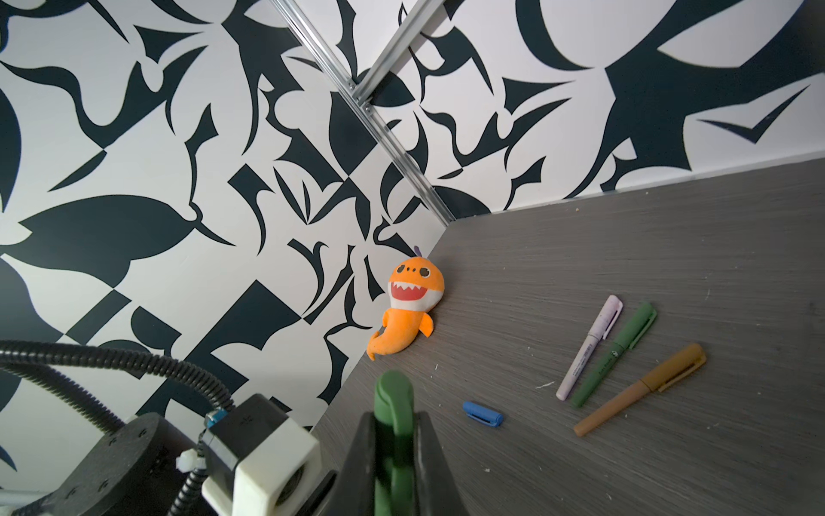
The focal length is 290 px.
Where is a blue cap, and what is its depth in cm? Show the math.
Location: (479, 413)
Edges: (463, 407), (501, 422)
Apparent size = sqrt((501 - 463)^2 + (422 - 407)^2) = 41 px
Physical size ≈ 5.3 cm
Depth = focal length * physical size / apparent size = 290 * 5.3 / 41 = 37.5 cm
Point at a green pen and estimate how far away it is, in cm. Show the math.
Location: (625, 341)
Edges: (576, 406), (652, 305)
Apparent size = sqrt((652 - 576)^2 + (406 - 305)^2) = 126 px
Physical size ≈ 13.5 cm
Depth = focal length * physical size / apparent size = 290 * 13.5 / 126 = 31.1 cm
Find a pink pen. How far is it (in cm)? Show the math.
Location: (608, 314)
Edges: (559, 398), (618, 298)
Apparent size = sqrt((618 - 559)^2 + (398 - 298)^2) = 116 px
Physical size ≈ 13.6 cm
Depth = focal length * physical size / apparent size = 290 * 13.6 / 116 = 34.0 cm
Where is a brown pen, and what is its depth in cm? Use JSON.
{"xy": [692, 357], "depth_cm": 26.8}
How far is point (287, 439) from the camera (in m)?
0.134
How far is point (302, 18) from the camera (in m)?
0.669
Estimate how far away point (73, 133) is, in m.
0.509
